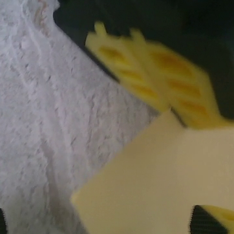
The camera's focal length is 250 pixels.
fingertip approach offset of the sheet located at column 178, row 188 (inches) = 1.5
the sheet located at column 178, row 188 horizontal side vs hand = right
